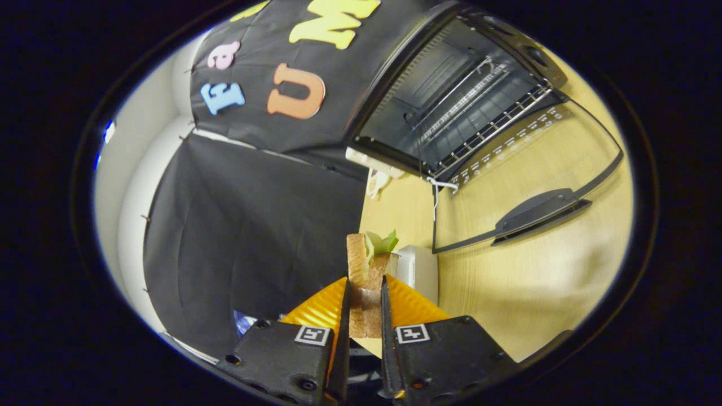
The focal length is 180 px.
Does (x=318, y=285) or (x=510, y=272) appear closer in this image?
(x=510, y=272)

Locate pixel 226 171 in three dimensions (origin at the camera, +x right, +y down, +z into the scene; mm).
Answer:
(-897, -289, 922)

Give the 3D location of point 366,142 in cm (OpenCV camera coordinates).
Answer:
(0.1, -10.2, 23.1)

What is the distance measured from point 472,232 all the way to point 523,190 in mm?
101

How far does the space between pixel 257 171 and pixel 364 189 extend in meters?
0.693

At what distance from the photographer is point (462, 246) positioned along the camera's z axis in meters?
0.237

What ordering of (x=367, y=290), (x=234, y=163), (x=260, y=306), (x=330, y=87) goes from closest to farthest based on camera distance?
(x=367, y=290)
(x=330, y=87)
(x=260, y=306)
(x=234, y=163)

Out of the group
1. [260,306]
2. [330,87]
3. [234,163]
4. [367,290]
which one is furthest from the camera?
[234,163]

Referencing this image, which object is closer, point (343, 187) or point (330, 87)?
point (330, 87)

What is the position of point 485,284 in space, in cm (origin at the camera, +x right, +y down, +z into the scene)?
(14.7, 10.4, 17.5)

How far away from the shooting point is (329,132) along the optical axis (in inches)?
34.01

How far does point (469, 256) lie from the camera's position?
0.735 ft

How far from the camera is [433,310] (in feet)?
0.277

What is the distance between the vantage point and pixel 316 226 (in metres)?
1.021

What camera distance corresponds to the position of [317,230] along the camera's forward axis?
3.339 feet

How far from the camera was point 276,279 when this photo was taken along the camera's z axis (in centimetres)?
87.2

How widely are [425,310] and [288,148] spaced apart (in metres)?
1.171

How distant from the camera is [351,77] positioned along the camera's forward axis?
0.570 metres

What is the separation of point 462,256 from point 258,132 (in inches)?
48.95

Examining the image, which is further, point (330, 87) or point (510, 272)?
point (330, 87)

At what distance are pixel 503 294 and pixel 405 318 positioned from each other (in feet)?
0.503

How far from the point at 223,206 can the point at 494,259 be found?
3.992 feet

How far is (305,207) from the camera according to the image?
3.367 ft
